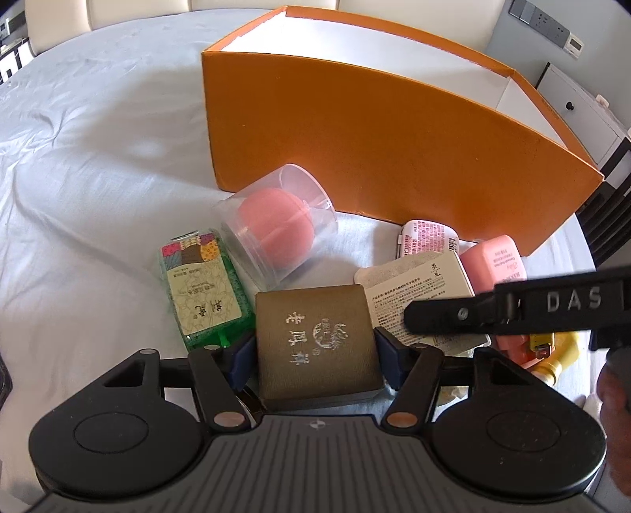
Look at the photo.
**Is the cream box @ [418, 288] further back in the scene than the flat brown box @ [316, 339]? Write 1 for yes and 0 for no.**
1

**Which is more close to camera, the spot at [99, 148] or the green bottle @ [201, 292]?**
green bottle @ [201, 292]

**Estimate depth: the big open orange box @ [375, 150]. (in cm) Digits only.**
17.2

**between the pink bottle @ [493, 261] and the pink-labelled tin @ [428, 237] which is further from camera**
pink-labelled tin

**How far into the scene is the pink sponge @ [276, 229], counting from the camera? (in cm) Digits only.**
16.1

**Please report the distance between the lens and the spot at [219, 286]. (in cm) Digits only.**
16.3

